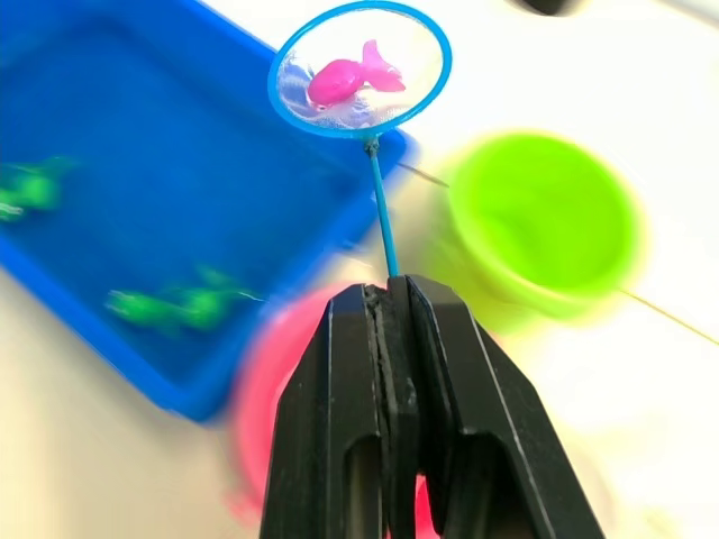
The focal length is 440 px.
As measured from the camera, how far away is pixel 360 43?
0.572 ft

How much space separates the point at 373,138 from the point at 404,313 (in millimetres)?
118

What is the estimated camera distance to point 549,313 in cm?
22.6

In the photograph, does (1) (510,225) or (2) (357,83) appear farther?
(1) (510,225)

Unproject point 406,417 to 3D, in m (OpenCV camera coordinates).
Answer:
(0.007, 0.021, 0.062)

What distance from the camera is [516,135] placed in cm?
25.2

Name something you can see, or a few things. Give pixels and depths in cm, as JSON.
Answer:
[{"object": "pink fish", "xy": [349, 78], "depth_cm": 17.7}]

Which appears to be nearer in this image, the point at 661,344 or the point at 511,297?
the point at 511,297

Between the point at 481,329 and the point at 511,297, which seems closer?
the point at 481,329

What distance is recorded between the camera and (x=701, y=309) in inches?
12.20

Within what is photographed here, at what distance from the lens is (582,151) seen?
9.99 inches

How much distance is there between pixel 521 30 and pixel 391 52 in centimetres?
32.6

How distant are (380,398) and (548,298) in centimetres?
17.7

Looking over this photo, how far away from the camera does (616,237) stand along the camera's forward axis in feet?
0.798

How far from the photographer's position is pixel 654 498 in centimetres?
25.0

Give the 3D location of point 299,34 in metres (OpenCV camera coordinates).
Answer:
(-0.029, -0.113, 0.213)

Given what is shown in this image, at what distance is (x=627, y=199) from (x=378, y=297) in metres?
0.226

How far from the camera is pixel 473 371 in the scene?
6.3 centimetres
